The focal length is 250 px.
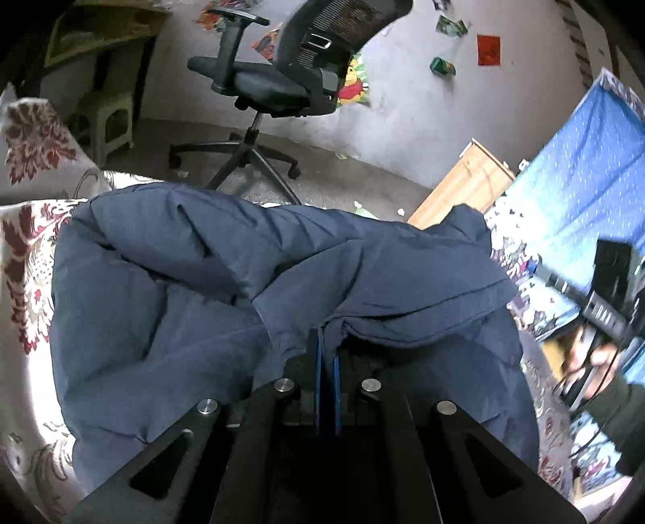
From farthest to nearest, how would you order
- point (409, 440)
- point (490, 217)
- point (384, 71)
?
point (384, 71) → point (490, 217) → point (409, 440)

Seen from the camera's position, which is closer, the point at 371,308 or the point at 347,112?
the point at 371,308

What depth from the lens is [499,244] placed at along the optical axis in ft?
2.792

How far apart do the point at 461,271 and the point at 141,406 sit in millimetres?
242

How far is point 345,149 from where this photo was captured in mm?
1693

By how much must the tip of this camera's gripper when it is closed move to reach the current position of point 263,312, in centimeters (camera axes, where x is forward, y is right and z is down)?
(1.4, -3.6, -1.0)

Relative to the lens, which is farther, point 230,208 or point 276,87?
point 276,87

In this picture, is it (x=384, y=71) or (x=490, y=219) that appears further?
(x=384, y=71)

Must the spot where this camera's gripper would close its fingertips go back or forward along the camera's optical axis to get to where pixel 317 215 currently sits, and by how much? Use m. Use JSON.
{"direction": "forward", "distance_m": 0.045}

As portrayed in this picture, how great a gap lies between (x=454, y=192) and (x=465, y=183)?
9.1 cm

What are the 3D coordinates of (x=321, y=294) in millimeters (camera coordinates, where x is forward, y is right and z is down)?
(147, -1, 14)

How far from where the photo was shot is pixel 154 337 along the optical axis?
0.150m

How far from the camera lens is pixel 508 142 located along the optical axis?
200.0cm

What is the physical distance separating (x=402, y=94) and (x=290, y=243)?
185.6 cm

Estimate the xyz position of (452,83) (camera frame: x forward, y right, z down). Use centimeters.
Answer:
(132.5, 102.8, -148.8)

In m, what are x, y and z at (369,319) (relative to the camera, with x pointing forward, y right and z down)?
(0.131, 0.025, 0.026)

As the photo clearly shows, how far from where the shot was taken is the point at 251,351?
0.505 feet

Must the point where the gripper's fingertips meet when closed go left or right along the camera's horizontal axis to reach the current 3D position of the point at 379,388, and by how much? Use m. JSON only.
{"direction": "right", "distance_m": 0.019}

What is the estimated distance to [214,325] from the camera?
6.39 inches

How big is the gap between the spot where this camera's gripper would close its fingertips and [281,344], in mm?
28

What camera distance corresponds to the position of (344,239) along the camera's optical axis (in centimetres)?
17.1

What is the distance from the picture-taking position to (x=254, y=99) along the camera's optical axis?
1.763 ft

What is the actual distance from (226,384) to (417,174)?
2408 mm

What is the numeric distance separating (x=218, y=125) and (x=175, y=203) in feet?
4.778

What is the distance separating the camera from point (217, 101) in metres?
1.085

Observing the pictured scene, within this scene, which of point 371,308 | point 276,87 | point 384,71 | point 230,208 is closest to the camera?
point 371,308

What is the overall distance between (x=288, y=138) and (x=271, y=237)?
1597mm
